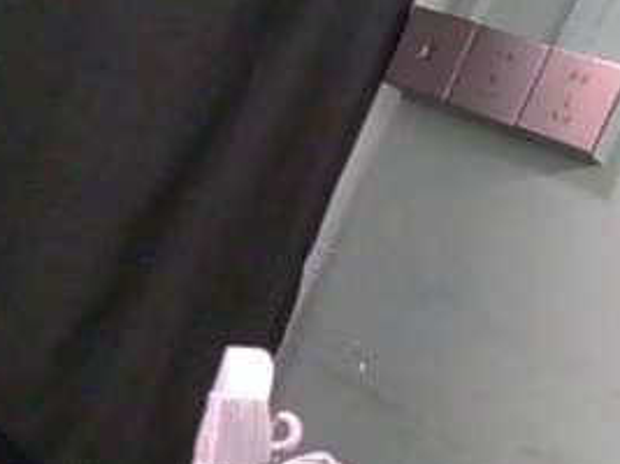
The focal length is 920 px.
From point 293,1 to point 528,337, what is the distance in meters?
0.407

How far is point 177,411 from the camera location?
99.9cm

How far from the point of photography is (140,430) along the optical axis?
100.2 centimetres

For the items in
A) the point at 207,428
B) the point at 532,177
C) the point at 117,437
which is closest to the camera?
the point at 207,428

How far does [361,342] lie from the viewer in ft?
3.217

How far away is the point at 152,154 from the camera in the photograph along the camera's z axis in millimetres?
922

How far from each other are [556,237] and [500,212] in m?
0.067

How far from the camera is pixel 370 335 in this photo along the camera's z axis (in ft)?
3.204

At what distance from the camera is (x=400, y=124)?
3.313ft

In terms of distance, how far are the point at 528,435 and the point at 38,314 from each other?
49.4 cm

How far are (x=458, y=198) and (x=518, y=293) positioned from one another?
0.408ft

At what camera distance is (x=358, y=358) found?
3.207ft

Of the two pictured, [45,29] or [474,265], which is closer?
[45,29]

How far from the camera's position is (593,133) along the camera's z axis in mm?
836

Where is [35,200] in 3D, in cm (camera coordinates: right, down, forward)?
(-25.6, -2.7, 89.0)

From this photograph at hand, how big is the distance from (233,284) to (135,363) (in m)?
0.132

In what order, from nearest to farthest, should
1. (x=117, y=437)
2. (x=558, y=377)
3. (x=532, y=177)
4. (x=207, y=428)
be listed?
1. (x=207, y=428)
2. (x=558, y=377)
3. (x=532, y=177)
4. (x=117, y=437)

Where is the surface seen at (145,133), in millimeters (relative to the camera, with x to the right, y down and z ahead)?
(-157, -92, 915)

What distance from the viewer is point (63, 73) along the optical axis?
2.837 feet

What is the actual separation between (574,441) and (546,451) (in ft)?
0.094

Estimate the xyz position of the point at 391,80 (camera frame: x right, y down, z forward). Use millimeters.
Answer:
(87, -158, 987)

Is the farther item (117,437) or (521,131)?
(117,437)

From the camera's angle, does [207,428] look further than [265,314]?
No
